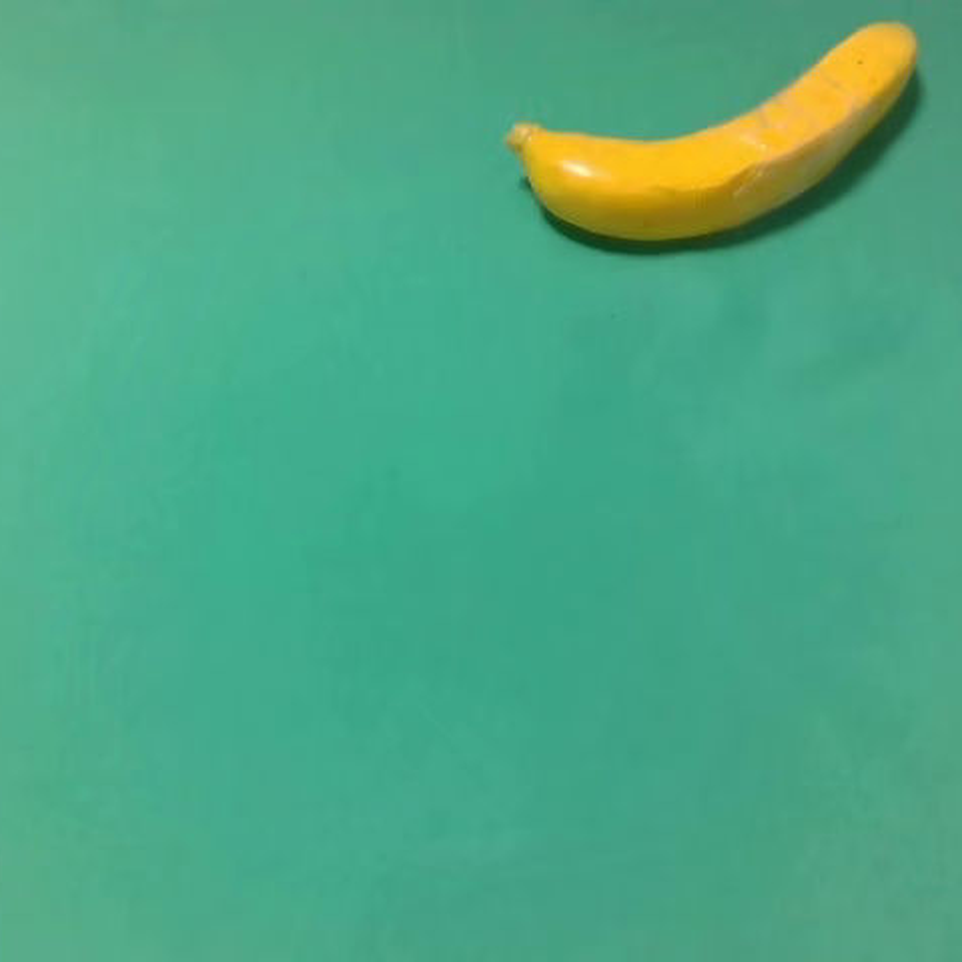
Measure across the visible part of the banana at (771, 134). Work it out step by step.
Actual size ~ 15.3 cm
Opposite edges: (540, 200), (897, 99)
Apparent size = sqrt((897 - 540)**2 + (200 - 99)**2) = 371 px
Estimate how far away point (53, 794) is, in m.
0.357
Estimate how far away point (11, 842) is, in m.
0.350
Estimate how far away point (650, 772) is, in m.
0.361
